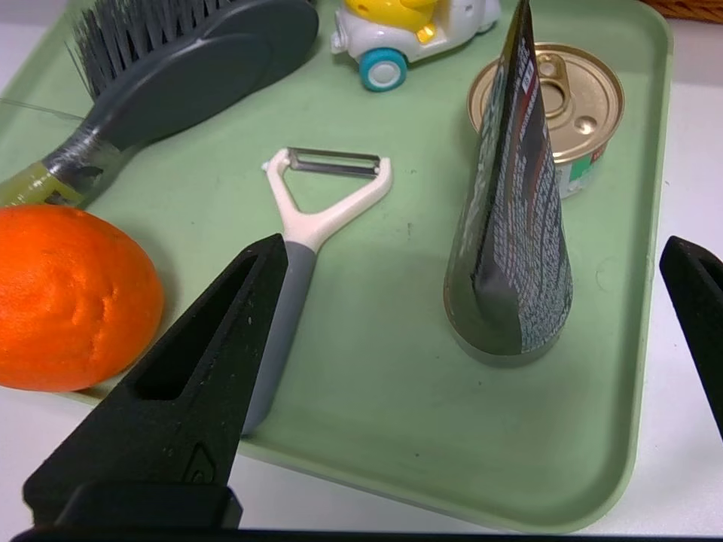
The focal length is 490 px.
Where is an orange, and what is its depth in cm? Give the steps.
Location: (52, 284)
Edge pixels: (53, 205), (53, 391)
Size in pixels = 391 - 205 = 186 px
Actual size ~ 7.1 cm
Depth = focal length * actual size / size in pixels = 490 * 7.1 / 186 = 18.7 cm
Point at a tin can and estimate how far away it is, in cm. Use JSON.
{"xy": [581, 85], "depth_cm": 21.3}
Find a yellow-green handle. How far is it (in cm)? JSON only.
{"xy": [32, 187], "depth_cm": 23.9}
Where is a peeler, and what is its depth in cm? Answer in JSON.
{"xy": [309, 228], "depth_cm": 23.5}
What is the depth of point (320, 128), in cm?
27.1
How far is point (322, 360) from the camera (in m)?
0.217
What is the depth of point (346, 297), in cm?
22.9
